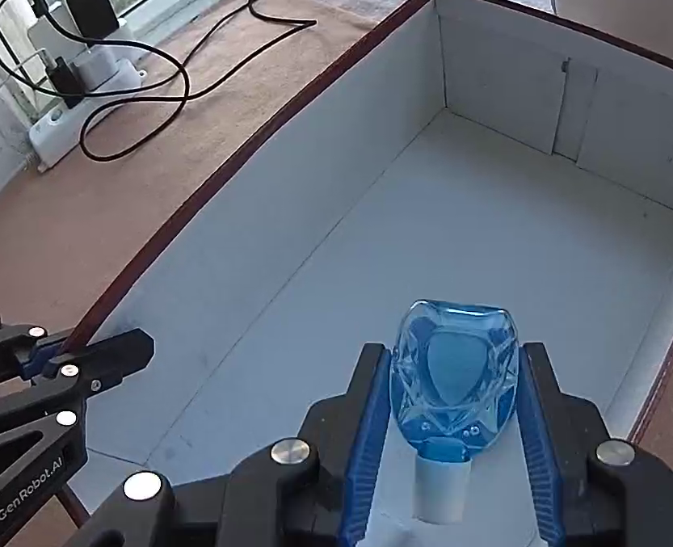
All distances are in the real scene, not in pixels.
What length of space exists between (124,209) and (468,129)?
261 millimetres

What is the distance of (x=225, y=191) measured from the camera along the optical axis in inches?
8.31

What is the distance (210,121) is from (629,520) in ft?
1.28

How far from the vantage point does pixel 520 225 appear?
10.67 inches

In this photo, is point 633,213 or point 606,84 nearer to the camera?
point 606,84

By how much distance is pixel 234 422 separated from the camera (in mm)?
257

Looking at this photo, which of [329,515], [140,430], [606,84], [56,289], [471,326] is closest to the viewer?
[329,515]

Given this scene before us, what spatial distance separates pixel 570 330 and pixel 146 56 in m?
0.47

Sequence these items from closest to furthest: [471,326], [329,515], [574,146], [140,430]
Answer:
[329,515]
[471,326]
[140,430]
[574,146]

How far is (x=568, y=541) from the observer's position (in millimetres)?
61

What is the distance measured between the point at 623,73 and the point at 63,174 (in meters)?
0.44

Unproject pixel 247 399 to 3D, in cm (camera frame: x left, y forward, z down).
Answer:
(5.0, 26.1, 6.7)

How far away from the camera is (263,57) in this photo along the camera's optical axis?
16.20 inches

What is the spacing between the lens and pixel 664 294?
0.747 ft

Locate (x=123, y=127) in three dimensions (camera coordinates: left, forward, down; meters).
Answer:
(0.199, 0.410, -0.124)

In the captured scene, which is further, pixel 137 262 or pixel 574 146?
pixel 574 146

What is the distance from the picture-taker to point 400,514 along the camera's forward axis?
216 mm

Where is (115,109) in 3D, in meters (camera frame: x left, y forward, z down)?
(0.219, 0.427, -0.147)

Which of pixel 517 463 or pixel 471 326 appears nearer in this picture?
pixel 471 326

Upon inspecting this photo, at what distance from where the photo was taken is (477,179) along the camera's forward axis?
293 mm

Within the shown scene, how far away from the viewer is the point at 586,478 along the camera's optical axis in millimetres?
69

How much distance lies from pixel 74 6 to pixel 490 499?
0.50 m
